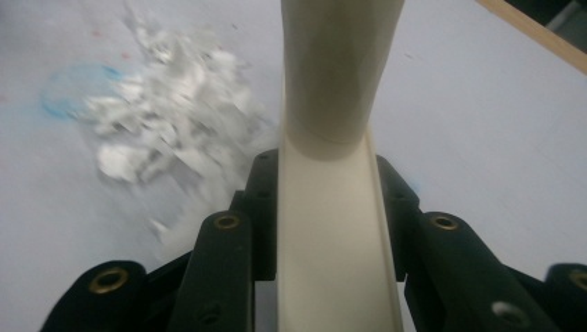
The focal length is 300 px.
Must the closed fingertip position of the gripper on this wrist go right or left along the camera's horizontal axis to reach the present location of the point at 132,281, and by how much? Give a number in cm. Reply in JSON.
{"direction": "left", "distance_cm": 4.0}

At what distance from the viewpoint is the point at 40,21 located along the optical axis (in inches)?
8.00

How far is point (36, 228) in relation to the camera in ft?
0.458

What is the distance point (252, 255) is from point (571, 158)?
28.7 cm

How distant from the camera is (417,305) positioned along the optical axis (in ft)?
0.226

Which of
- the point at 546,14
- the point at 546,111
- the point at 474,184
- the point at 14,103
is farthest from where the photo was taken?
the point at 546,14

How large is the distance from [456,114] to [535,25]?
10.43 inches

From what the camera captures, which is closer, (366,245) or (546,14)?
(366,245)

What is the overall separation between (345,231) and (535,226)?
19.0 cm

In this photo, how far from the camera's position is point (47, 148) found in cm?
16.0

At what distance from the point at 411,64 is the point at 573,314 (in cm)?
23.8

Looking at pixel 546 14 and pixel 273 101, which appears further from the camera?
pixel 546 14

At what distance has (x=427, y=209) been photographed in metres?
0.186

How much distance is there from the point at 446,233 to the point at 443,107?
19.9 cm

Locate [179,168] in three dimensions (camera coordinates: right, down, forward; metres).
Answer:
(-0.063, 0.001, 0.168)

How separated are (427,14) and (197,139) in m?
0.268

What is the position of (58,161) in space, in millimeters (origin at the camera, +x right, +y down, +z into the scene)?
(-124, -2, 157)

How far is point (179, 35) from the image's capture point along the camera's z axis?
0.727 feet

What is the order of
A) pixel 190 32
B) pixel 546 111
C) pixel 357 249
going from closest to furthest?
pixel 357 249 < pixel 190 32 < pixel 546 111

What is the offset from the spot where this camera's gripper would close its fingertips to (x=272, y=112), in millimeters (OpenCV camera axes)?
(-23, -42, 87)

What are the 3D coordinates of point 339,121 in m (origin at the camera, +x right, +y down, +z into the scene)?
(0.013, -0.012, 0.084)

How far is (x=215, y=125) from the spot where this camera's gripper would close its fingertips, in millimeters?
97

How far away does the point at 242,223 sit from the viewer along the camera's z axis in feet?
0.236

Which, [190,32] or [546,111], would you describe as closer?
[190,32]

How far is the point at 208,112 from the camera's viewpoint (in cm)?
18.7

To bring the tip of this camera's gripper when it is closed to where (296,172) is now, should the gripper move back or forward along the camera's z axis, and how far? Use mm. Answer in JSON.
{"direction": "back", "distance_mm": 25}

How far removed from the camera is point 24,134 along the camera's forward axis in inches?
6.34
